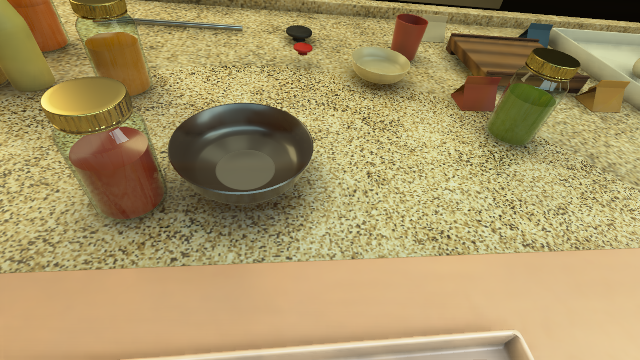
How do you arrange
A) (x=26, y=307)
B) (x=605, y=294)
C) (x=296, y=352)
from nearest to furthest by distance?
(x=296, y=352), (x=26, y=307), (x=605, y=294)

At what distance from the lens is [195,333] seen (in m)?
0.244

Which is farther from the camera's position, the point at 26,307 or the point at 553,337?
the point at 553,337

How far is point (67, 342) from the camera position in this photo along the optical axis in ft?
0.758

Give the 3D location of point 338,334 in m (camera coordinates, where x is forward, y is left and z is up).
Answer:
(0.255, -0.015, -0.122)

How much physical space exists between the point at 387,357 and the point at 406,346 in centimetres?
1.8

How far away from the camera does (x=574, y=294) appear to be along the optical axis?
0.302 m

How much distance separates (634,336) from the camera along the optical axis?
279 mm

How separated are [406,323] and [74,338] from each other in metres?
0.251

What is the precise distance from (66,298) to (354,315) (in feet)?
0.748

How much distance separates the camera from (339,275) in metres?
0.290

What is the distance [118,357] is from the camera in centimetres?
22.8

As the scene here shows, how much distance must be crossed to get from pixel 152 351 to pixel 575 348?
334mm

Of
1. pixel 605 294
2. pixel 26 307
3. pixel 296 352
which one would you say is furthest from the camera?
pixel 605 294

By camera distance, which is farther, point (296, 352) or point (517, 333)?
point (517, 333)

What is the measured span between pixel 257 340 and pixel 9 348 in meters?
0.170

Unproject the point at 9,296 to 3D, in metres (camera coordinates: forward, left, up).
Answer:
(0.249, 0.239, -0.090)

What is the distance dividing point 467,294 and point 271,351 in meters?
0.181

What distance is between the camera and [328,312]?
26.6 centimetres

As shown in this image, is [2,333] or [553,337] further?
[553,337]

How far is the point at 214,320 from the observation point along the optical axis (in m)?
0.252

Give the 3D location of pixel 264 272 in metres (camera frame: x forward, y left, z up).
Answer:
(0.285, 0.049, -0.082)

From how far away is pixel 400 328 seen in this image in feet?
0.863
